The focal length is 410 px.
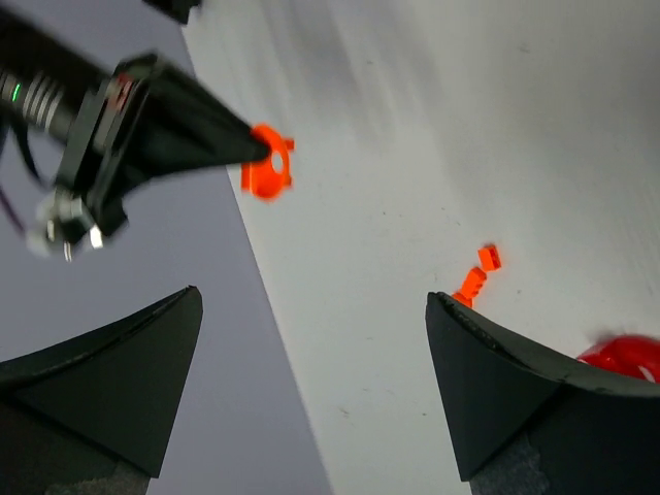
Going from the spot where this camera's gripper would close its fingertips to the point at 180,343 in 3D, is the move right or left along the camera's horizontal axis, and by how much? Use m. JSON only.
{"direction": "left", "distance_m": 0.042}

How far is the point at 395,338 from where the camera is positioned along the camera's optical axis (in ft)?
1.39

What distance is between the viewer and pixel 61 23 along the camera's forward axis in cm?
63.6

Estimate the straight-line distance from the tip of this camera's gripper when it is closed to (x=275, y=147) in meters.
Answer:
0.16

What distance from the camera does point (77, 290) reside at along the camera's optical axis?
0.60m

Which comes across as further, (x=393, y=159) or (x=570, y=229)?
(x=393, y=159)

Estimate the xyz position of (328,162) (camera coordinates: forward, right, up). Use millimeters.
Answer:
(451, 0, 98)

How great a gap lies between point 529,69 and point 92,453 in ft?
0.90

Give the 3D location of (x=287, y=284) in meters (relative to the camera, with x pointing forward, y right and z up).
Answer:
(0.639, -0.065, -0.054)

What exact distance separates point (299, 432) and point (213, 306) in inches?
11.15

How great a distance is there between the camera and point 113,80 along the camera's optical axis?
0.24 meters

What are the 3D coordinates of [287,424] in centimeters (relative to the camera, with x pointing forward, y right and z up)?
(73.4, -7.6, -31.8)

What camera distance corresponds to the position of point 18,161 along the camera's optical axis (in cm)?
58.4

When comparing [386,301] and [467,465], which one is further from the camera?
[386,301]

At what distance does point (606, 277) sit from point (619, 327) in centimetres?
3.0

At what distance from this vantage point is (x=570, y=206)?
0.24 m

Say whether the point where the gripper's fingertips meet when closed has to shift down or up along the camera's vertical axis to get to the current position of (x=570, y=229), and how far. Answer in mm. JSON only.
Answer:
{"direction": "up", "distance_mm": 30}

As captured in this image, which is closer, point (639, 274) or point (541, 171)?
point (639, 274)

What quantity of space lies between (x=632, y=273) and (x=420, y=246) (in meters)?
0.16

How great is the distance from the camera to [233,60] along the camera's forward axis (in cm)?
60.4

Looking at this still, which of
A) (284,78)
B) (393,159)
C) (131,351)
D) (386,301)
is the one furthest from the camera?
(284,78)

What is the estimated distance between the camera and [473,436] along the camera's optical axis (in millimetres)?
103

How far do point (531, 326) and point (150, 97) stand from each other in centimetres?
29.7

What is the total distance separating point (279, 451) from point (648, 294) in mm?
664

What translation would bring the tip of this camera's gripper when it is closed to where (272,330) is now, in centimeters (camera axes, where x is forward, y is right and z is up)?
(59.2, -9.7, -13.0)

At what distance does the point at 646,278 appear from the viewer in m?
0.21

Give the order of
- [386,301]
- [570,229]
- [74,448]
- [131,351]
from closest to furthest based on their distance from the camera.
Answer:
[74,448] < [131,351] < [570,229] < [386,301]
